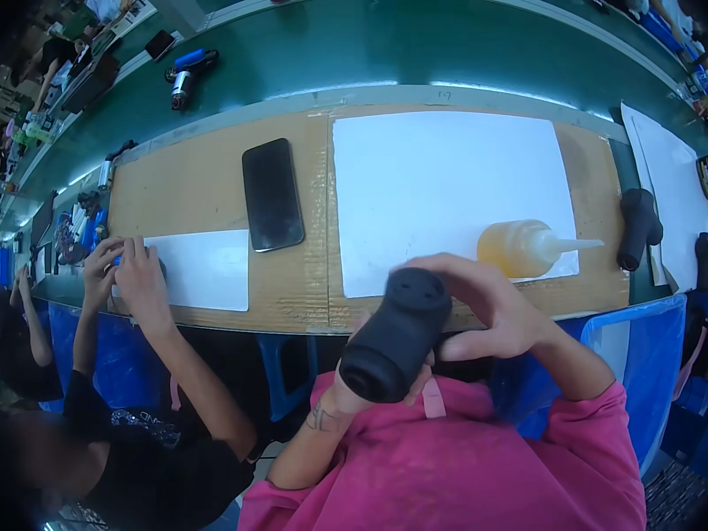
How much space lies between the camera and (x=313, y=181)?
32.9cm

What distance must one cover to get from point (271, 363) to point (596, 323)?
67.5 centimetres

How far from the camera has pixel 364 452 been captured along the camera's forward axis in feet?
0.98

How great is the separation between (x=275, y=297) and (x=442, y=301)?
0.23 metres

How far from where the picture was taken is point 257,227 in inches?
12.98

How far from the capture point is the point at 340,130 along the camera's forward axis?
323mm

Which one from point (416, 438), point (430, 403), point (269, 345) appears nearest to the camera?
point (416, 438)

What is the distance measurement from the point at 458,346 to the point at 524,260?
11.8cm

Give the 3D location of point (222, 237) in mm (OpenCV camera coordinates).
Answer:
(-180, -39, 339)

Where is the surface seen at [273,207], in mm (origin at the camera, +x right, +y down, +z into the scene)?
(-100, -72, 325)

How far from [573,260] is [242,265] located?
1.478 ft

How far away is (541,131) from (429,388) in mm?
421

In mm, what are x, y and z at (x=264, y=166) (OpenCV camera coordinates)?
(-119, -130, 328)

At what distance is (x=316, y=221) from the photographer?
32.8 cm

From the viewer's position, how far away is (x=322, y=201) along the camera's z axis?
1.076ft

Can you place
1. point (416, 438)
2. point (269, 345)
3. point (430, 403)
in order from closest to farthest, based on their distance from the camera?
point (416, 438)
point (430, 403)
point (269, 345)

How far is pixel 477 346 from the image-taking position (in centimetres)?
17.2

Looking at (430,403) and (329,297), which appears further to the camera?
(430,403)

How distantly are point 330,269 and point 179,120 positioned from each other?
427 mm

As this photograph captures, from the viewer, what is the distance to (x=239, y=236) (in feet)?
1.11

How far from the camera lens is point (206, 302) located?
0.34 m
